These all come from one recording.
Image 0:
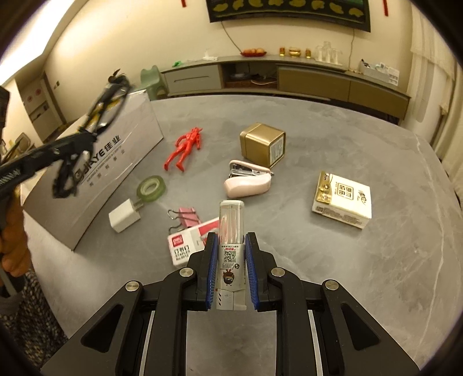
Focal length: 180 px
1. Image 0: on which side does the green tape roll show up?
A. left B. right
A
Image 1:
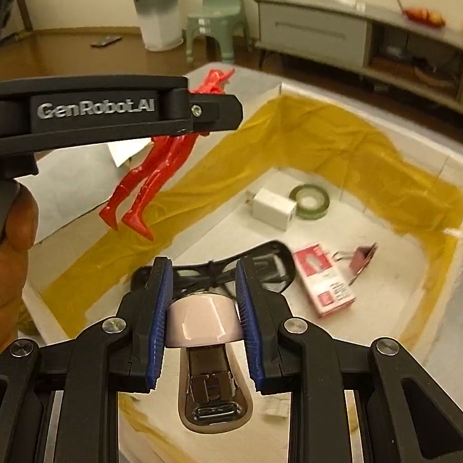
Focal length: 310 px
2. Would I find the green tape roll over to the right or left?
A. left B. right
B
